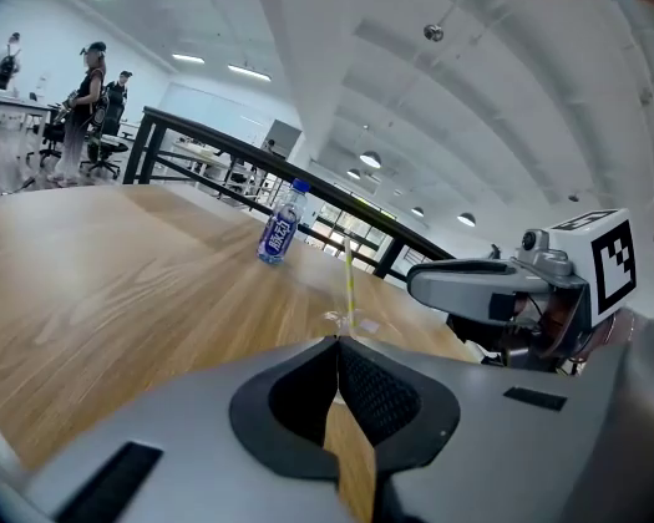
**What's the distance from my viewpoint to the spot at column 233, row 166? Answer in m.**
1.946 m.

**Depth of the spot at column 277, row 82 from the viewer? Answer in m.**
3.248 m.

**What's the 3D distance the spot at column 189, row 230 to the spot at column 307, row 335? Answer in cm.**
35.6 cm.

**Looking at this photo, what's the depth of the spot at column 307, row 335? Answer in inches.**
11.5 in.

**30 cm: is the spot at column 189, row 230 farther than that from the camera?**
Yes.

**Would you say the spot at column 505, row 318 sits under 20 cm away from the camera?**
Yes.

